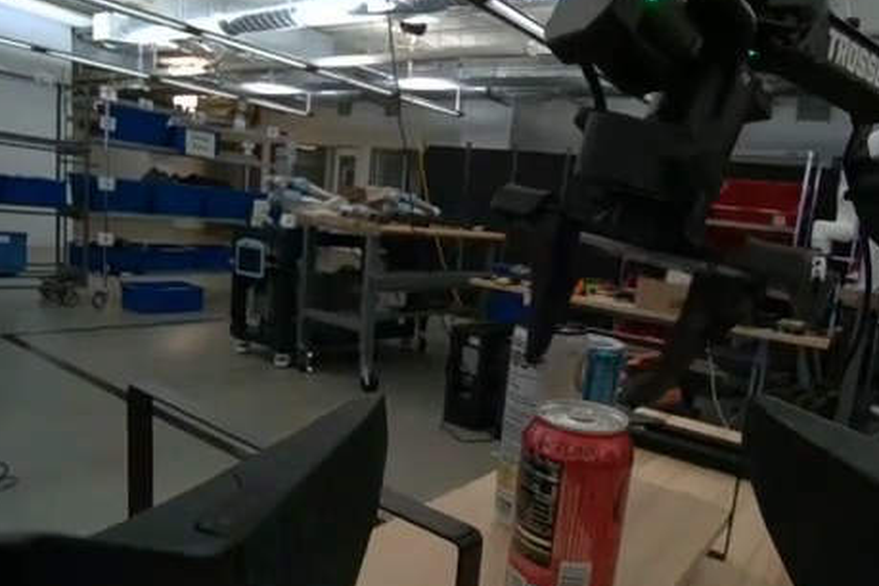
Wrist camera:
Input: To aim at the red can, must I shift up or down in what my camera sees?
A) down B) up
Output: A
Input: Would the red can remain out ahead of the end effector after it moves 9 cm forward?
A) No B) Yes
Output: B
